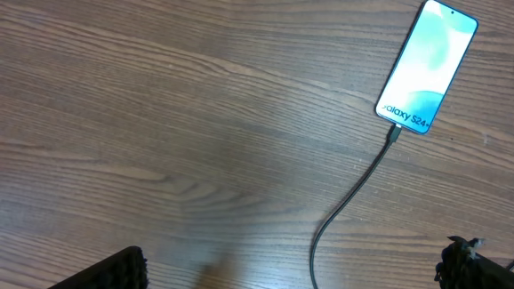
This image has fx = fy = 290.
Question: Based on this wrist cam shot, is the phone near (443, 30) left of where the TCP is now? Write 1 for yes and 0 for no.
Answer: 0

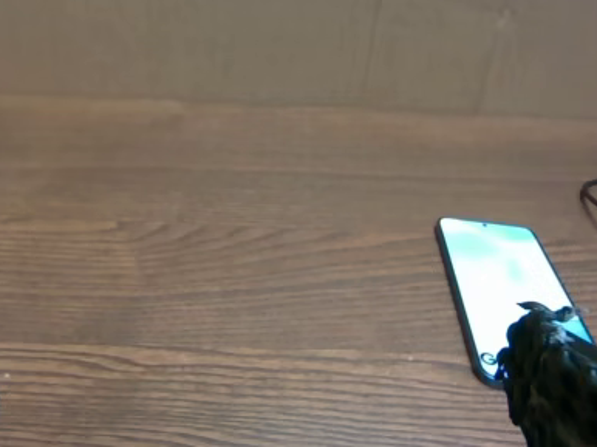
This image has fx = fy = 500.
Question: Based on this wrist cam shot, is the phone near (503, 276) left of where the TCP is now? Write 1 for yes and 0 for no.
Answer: 0

